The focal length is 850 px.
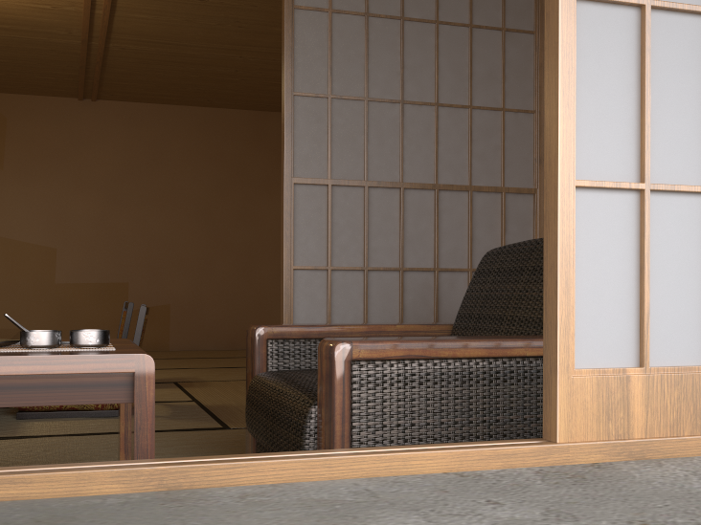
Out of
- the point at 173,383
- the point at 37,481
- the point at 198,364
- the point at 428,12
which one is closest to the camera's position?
the point at 37,481

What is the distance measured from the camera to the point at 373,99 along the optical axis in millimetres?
2977

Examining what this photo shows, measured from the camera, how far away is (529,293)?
220 cm

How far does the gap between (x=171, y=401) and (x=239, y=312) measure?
13.4ft

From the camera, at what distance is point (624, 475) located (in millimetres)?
1176

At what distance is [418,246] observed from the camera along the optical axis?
366cm

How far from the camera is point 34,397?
1635 millimetres

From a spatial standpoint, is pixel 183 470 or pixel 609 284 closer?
pixel 183 470

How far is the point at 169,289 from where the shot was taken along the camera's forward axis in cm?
856

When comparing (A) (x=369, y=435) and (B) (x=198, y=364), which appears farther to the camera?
(B) (x=198, y=364)

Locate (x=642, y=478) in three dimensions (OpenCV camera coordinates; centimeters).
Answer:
(40, 30, 116)

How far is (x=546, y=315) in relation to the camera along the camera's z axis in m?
1.29

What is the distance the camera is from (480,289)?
248 cm

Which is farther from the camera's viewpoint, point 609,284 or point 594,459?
point 609,284

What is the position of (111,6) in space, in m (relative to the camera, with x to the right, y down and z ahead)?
(-1.58, -1.70, 5.64)

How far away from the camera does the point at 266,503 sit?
100 centimetres

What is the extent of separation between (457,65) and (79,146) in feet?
17.3

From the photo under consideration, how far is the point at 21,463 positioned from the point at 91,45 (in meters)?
4.34

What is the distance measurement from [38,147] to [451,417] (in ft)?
24.1

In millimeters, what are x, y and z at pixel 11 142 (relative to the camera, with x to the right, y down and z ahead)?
(-3252, -1158, 8125)

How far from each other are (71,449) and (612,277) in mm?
2244

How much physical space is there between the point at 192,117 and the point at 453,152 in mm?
5217

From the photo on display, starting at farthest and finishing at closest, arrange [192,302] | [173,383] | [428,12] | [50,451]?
[192,302], [173,383], [428,12], [50,451]
